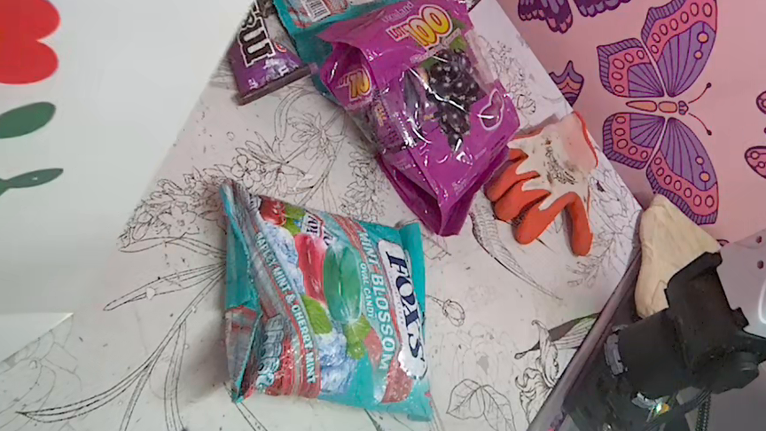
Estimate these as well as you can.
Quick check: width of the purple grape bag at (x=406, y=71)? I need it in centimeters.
11.5 centimeters

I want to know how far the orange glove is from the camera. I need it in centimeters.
59.9 centimeters

